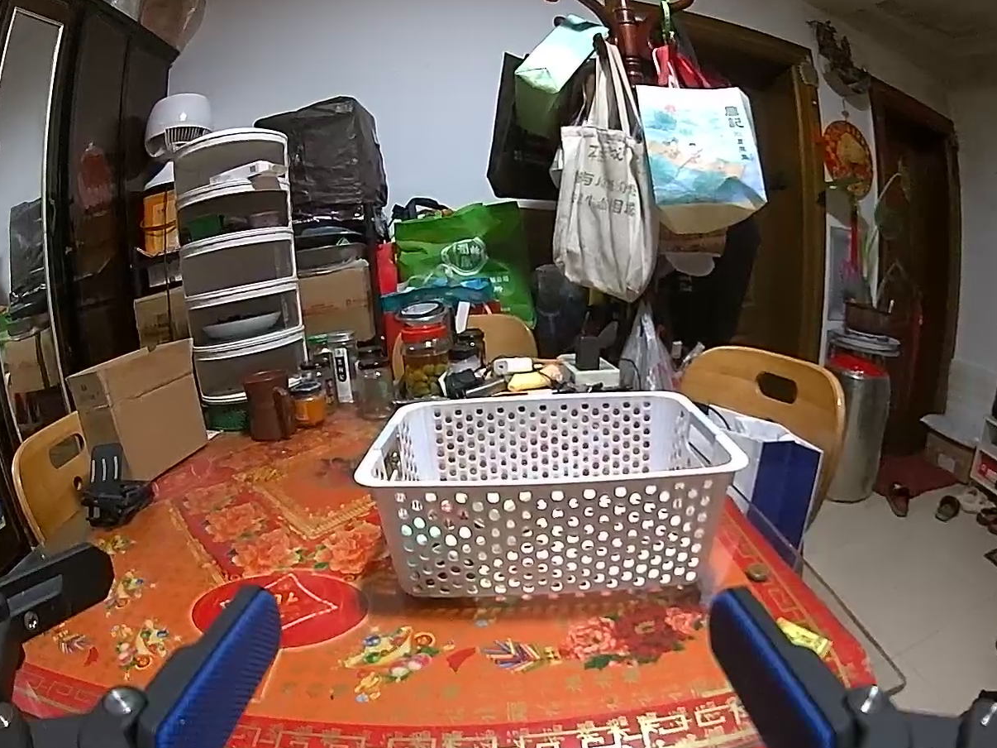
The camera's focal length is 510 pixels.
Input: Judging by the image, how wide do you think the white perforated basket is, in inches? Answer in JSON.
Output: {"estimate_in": 10.8}
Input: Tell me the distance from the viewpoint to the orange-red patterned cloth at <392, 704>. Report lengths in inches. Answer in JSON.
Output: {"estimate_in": 12.9}
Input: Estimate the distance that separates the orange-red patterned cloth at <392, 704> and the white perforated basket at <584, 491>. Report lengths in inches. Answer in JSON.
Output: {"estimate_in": 8.3}
